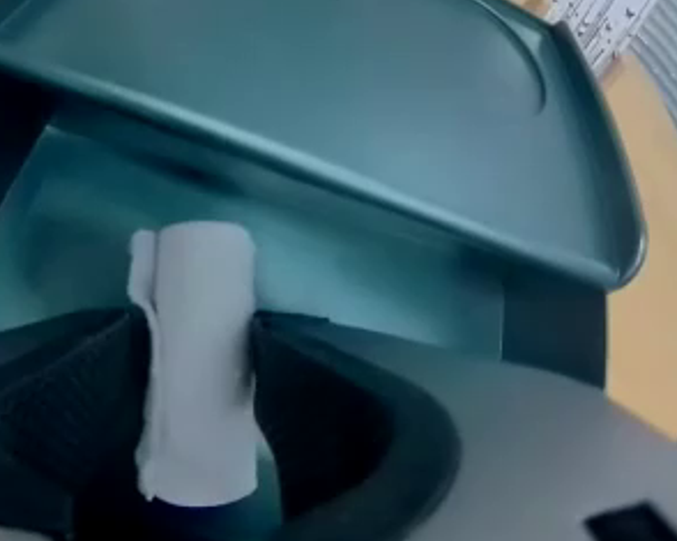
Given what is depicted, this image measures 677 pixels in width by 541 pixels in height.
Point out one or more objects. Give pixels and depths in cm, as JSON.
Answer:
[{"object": "white roll", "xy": [194, 353], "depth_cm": 10.6}]

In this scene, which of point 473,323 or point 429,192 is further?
point 473,323

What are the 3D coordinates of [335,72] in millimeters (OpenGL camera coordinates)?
(3, 62, -103)

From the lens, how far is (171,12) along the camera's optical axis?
0.271 ft

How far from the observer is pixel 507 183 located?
122 mm

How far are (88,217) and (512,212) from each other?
6.08 inches

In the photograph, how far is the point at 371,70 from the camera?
0.110 m

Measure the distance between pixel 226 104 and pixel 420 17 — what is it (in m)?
0.101

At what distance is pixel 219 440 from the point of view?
0.362 ft

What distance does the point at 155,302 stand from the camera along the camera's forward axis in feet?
0.338

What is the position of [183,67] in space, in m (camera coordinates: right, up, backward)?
(-0.042, 0.057, -0.081)

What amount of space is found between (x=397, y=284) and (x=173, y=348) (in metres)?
0.097

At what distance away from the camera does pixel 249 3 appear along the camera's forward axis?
9.6 cm

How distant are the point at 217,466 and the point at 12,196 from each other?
130 mm

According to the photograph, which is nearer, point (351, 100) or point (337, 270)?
point (351, 100)

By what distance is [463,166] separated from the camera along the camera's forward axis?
0.380ft

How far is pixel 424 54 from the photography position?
0.404ft

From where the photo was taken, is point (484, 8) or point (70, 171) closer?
point (70, 171)
